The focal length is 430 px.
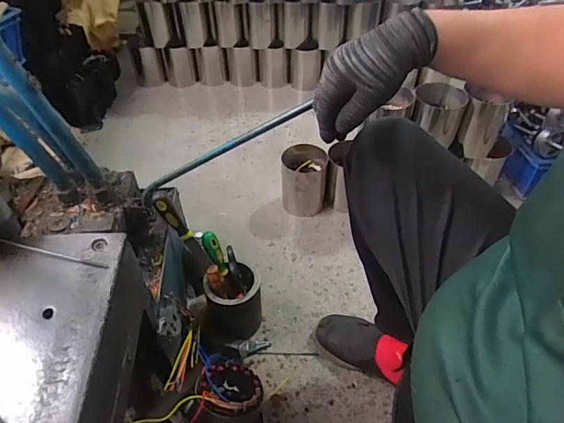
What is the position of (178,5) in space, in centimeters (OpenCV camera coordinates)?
(-35.3, -70.5, 147.6)

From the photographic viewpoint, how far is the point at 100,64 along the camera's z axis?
1567 millimetres

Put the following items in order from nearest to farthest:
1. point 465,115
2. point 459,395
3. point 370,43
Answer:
point 459,395
point 370,43
point 465,115

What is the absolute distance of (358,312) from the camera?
0.97m

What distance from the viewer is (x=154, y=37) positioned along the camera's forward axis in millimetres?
1553

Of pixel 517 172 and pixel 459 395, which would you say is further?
pixel 517 172

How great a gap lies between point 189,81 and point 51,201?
1.09 metres

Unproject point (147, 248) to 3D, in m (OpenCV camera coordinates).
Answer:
(-0.244, 0.068, 0.786)

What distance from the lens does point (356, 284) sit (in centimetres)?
102.5

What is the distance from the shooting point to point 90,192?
2.296 ft

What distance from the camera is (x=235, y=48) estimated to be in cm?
158.4

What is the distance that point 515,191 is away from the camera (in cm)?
121.9

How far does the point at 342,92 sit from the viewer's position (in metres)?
0.49

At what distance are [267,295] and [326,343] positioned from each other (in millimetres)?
190

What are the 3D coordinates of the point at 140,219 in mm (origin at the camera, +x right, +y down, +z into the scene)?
(-249, 14, 758)

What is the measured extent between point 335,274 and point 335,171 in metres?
0.27

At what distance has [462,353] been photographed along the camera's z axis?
36.0 centimetres

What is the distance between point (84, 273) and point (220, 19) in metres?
1.26

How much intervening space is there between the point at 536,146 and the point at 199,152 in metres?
0.98

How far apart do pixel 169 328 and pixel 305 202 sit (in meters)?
0.57

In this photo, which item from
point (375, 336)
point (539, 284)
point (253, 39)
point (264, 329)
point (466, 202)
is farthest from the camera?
point (253, 39)

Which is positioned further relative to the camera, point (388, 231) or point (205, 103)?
point (205, 103)

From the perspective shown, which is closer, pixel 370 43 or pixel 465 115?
pixel 370 43
